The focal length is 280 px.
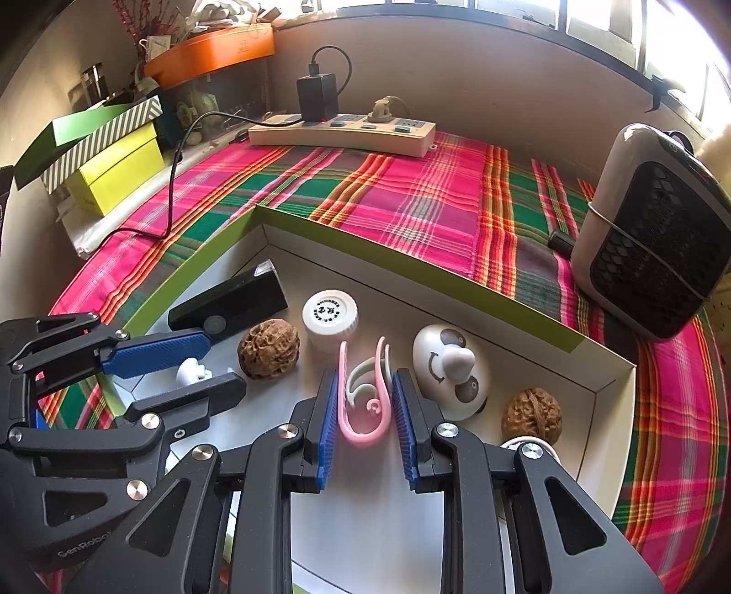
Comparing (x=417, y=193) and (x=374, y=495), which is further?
(x=417, y=193)

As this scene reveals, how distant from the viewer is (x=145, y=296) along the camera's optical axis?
0.566 feet

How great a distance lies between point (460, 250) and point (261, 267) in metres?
0.130

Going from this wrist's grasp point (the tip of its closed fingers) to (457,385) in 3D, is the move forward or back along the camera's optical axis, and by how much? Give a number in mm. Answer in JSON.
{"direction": "back", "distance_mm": 21}

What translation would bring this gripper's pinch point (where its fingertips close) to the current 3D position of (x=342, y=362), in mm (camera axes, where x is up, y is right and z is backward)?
(13, -10, 11)

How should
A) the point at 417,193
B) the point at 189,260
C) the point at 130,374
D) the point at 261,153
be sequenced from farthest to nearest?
the point at 261,153, the point at 417,193, the point at 189,260, the point at 130,374

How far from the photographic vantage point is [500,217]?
0.212 meters

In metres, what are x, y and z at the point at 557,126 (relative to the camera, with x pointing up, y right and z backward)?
(0.270, 0.291, -0.279)

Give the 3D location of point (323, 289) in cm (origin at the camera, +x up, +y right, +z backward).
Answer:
(1.0, -2.3, -16.5)

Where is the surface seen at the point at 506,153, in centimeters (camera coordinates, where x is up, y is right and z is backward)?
(20.8, 19.6, -30.6)

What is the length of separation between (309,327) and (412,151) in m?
0.246

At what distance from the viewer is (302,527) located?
0.090 meters

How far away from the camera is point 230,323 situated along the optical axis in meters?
0.140

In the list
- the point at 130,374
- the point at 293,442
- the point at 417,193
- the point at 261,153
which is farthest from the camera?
the point at 261,153

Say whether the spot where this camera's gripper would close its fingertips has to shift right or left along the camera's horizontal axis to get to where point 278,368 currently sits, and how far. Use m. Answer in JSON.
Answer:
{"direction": "left", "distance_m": 0.038}

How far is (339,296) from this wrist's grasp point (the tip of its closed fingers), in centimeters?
4.4

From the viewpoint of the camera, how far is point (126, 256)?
205mm

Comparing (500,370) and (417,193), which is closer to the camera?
(500,370)

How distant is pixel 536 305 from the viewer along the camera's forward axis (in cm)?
15.3

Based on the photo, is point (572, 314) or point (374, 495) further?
point (572, 314)

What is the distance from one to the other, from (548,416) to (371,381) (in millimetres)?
79

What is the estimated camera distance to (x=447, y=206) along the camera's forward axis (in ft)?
0.716

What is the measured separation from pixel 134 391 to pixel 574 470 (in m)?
0.247

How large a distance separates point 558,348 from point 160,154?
1.843 ft

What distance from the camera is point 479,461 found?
0.206ft

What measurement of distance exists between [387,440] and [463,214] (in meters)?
0.180

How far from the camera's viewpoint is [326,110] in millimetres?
295
